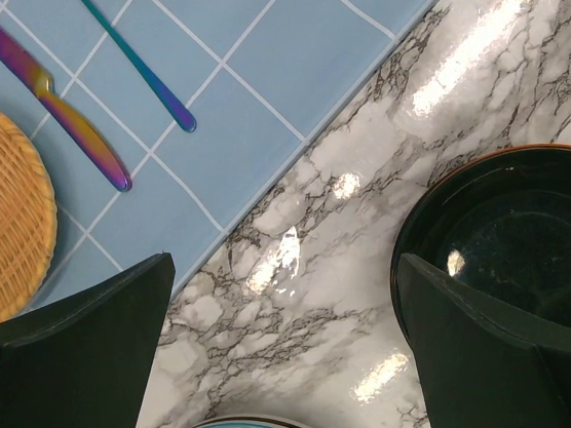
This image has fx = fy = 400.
**How far does the camera sit from the iridescent knife at (52, 105) (cm)? Just the number.**
30.3

**20 centimetres: is the spot at (17, 122) farther than that from the camera?**
Yes

**Find the depth of the spot at (139, 102). Use cm. Just the number.**
29.2

**Identify the one closer to the camera: the spot at (258, 411) or the spot at (386, 65).**
spot at (386, 65)

**The spot at (461, 129) — depth (cm)? Just the number.**
24.6

**Range to the spot at (174, 342) (cm)? Just the number.**
30.3

**Along the viewing direction, how far away is the spot at (104, 265) (cm)? Just the number.**
30.9

